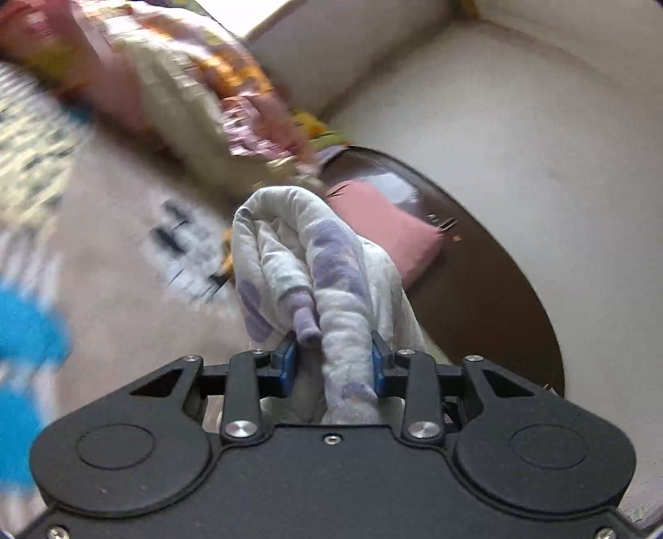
Of point (248, 15) and point (107, 366), the camera is closer to point (107, 366).
The distance separating point (248, 15) and point (179, 303) is roughly 164.6 cm.
Comparing point (260, 105) and point (477, 202), the more distant object is point (477, 202).
Between point (179, 303) and point (315, 34), the one that comes first in depth is point (179, 303).
Point (374, 112) appears at a camera distance of 166.9 cm.
